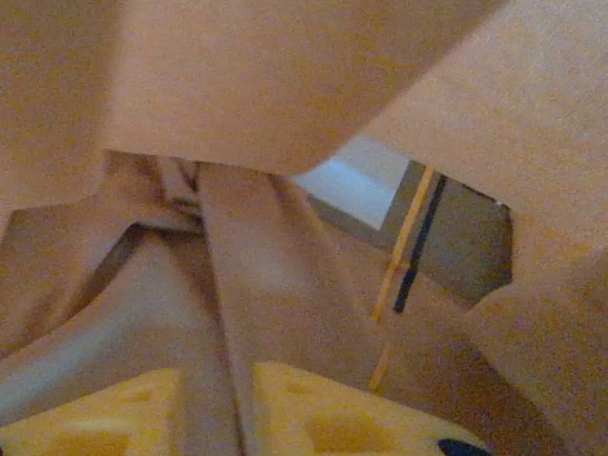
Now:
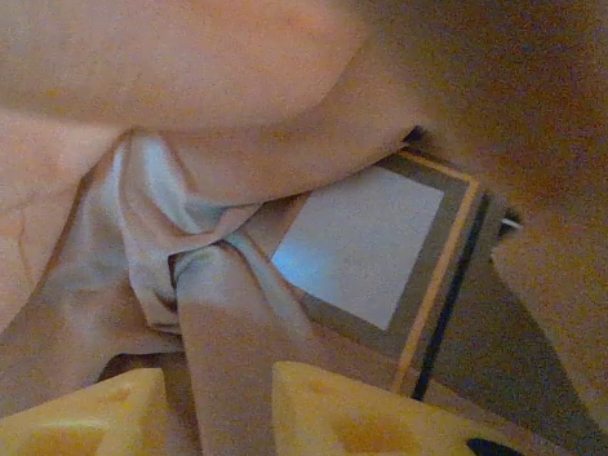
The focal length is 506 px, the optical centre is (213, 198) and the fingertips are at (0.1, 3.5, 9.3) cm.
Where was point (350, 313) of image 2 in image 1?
[353, 213]
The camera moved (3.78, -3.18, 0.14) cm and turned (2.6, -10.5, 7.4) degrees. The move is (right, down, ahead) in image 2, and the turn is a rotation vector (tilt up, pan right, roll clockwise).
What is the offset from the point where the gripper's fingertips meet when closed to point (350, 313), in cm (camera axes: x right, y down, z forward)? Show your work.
Match in image 1: (353, 213)
Lens distortion: small
With the camera's turn undone = (353, 213) rotated by (-2.6, 10.5, -7.4) degrees = (462, 212)
Parallax in x = 462 − 350 = 112 px
Pixels from centre = 462 − 213 = 249 px
Depth = (focal length × move right − pixels from centre × move ahead) ÷ parallax = (506 × 3.78 − 249 × 0.14) ÷ 112 = (1912.68 − 34.86) ÷ 112 = 1877.82 ÷ 112 = 16.8 cm
Right of the camera = (x − centre x) × depth ÷ focal length = (350 − 213) × 16.8 ÷ 506 = 4.5 cm
Down from the camera = (y − centre y) × depth ÷ focal length = (313 − 198) × 16.8 ÷ 506 = 3.8 cm
Offset = (right, down, depth) − fingertips = (4.5, 3.8, 16.8) − (0.1, 3.5, 9.3) = (4.4, 0.3, 7.5) cm
Between the fingers? no
